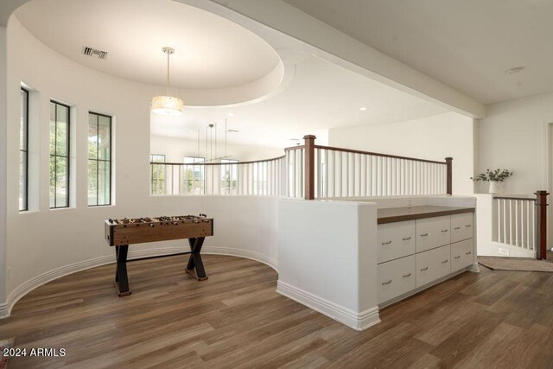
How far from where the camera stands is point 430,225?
318 centimetres

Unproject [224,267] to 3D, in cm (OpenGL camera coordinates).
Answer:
(-79, -126, -421)

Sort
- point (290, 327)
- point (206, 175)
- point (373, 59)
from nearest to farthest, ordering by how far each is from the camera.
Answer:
point (290, 327) → point (373, 59) → point (206, 175)

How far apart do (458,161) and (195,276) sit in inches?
233

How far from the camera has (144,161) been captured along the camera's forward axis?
4785 mm

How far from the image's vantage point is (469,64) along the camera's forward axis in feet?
12.9

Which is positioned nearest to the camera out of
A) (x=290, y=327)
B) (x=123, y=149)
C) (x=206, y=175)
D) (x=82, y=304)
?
(x=290, y=327)

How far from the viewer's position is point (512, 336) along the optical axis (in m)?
2.20

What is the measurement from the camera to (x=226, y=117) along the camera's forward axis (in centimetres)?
662

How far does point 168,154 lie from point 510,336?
1036cm

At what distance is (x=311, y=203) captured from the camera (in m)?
2.80

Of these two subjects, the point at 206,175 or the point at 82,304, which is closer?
the point at 82,304

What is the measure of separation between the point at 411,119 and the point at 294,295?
592 cm

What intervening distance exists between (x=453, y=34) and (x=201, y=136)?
26.4 ft

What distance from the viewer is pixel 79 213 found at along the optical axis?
4035 millimetres

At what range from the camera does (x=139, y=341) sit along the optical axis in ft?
7.05

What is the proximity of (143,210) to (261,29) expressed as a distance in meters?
3.61

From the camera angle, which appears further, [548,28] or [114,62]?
[114,62]

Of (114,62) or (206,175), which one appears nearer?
(114,62)

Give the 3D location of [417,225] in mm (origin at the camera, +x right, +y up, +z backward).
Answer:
(1531, -449, -3008)

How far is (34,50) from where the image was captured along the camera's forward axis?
3314 millimetres

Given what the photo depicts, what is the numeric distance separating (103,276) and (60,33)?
10.1 ft

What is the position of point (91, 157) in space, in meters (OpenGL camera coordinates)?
(-2.87, 0.41, -4.29)
